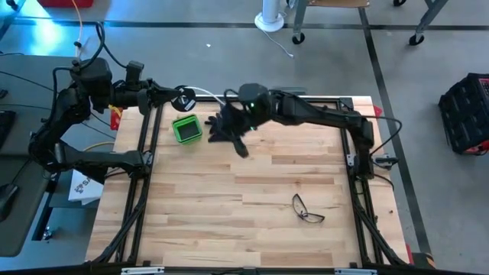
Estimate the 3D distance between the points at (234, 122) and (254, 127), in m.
0.087
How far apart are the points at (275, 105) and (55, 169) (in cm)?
65.2
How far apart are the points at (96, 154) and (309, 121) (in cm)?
69.4
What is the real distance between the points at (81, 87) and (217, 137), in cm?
34.8
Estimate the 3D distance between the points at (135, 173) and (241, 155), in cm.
50.3
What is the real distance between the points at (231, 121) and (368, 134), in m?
0.398
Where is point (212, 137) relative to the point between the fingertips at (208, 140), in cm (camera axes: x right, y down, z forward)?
1.0, -0.9, -0.9
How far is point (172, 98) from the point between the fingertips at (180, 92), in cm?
2.9
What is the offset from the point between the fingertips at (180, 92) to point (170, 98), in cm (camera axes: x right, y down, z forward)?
-2.3, 2.0, -1.2
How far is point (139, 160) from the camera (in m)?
0.919
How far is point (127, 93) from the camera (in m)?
0.591
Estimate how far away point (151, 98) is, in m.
0.602
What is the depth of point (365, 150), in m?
0.778
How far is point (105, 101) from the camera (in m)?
0.582
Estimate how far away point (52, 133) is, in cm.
60.5
